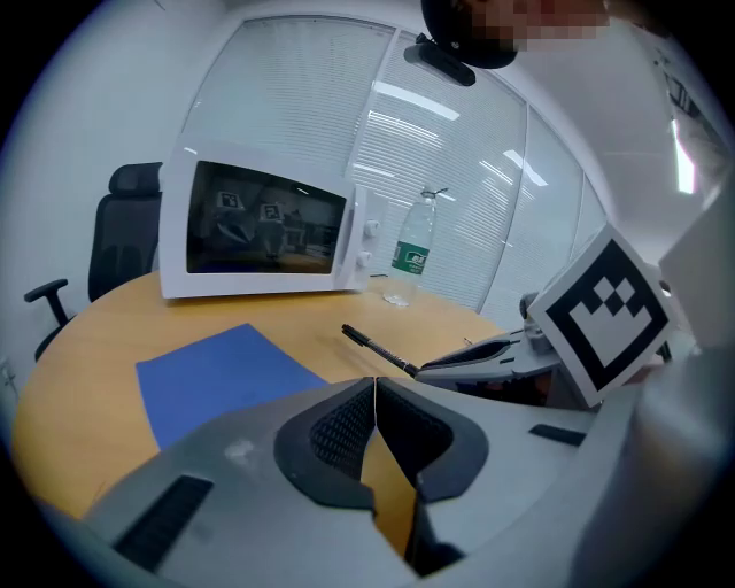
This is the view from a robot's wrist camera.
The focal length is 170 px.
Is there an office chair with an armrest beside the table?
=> Yes, there is an office chair with an armrest beside the table.
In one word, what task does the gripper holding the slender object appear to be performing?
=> Grasping
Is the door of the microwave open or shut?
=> The door of the microwave is shut.
What is the range offset of the surface at <335, 173> behind the microwave seen at <258, 236>? Round it. Answer in a sentence.
=> Compared with the microwave seen at <258, 236>, the surface at <335, 173> is farther from the lens by 20 inches.
Roughly how far is the surface at <335, 173> from the microwave seen at <258, 236> in the actual scene? Round it. Answer in a sentence.
=> As the crow flies, the surface at <335, 173> to the microwave seen at <258, 236> is 28 inches.
Range to the surface at <386, 341>? Round it. Answer in a sentence.
=> Looking through the camera, the surface at <386, 341> is about 11 inches away.
